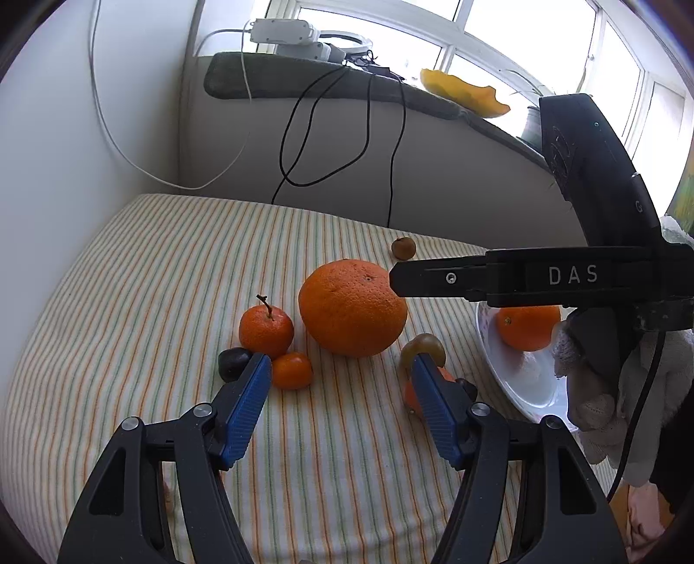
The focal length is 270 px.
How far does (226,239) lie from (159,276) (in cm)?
7.8

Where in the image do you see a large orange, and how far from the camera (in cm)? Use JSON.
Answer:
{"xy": [353, 306], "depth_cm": 15.6}

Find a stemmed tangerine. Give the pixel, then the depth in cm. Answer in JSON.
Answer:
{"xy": [266, 330], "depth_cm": 15.7}

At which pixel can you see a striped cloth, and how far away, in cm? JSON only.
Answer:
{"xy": [142, 278], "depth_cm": 18.3}

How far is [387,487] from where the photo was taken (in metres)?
0.12

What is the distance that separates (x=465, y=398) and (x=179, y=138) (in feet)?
1.67

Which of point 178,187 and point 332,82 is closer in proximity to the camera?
point 332,82

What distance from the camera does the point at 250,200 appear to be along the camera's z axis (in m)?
0.42

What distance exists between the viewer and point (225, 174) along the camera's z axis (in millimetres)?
390

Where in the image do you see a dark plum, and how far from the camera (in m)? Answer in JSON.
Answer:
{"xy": [233, 362], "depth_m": 0.145}

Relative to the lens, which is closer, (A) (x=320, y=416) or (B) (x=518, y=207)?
(A) (x=320, y=416)

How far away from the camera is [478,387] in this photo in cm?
19.0

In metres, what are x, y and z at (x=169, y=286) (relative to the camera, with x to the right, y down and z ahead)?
(-0.141, -0.002, 0.186)

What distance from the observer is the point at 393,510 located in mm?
112

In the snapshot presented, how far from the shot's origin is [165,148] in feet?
1.02

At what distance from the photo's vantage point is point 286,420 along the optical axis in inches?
5.65

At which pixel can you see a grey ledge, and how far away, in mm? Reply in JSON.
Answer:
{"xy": [304, 82], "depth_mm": 307}

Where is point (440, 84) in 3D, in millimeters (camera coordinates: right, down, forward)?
(182, -375, 360)

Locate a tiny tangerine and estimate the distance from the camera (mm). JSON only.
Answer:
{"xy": [291, 370], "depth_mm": 154}

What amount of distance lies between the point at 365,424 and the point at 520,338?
16.1 centimetres

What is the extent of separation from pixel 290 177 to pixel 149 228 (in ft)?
0.80

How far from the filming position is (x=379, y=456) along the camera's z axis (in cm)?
13.7

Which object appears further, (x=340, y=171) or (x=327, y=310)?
(x=340, y=171)
